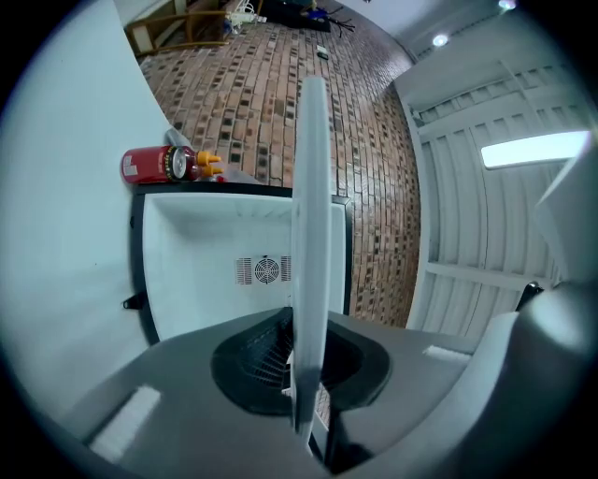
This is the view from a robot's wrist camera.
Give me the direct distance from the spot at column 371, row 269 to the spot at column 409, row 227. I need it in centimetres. 57.6 centimetres
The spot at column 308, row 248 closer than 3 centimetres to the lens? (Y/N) N
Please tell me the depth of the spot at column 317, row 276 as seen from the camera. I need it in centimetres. 6.5 centimetres
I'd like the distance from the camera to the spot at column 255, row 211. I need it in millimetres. 364 millimetres
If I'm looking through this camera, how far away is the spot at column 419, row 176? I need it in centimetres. 109.2 centimetres
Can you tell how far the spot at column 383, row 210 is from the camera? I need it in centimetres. 86.9 centimetres
